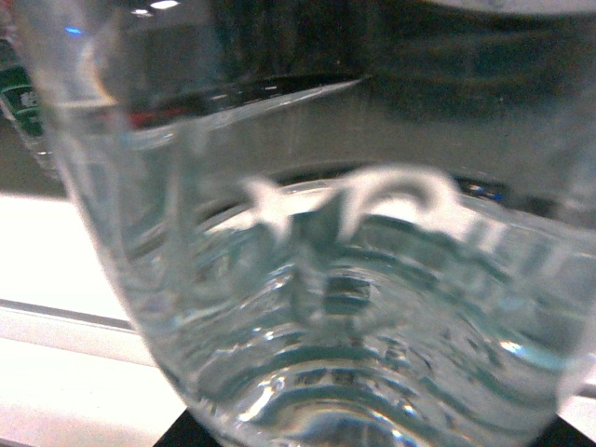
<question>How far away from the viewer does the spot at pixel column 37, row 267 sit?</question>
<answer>approx. 29.6 cm</answer>
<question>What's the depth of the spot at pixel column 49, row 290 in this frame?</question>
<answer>approx. 27.8 cm</answer>
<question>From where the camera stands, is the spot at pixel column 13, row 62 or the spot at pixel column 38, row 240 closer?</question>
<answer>the spot at pixel column 13, row 62</answer>
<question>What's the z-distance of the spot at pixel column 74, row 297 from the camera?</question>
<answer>approx. 27.1 cm</answer>
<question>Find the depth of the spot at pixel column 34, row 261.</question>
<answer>approx. 30.1 cm</answer>
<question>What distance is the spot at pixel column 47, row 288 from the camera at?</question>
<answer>approx. 28.0 cm</answer>
